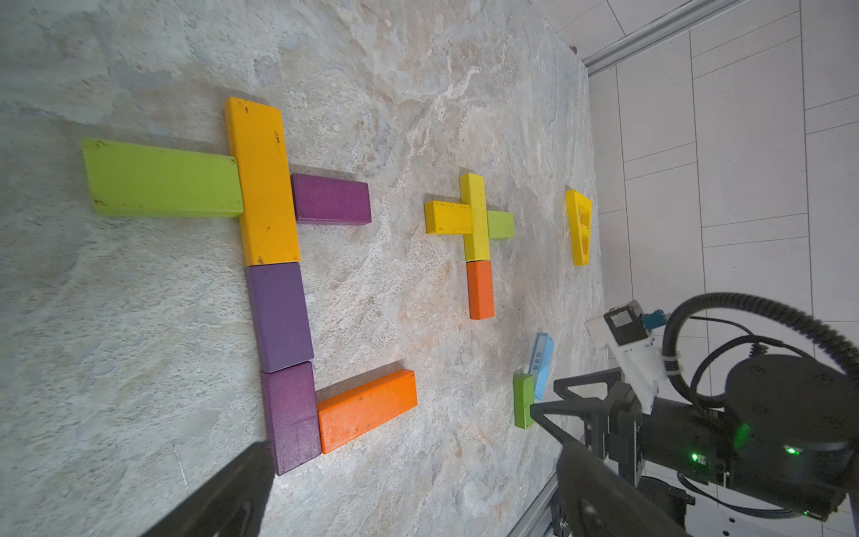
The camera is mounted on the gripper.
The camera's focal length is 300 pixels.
The foot block at x=353, y=412 width in inches? 1.3 inches
Which one's nearer, the foot block at x=353, y=412 or the yellow-orange block at x=255, y=121? the yellow-orange block
Measure the foot block at x=353, y=412 for me, longest side. Measure in inches. 3.2 inches
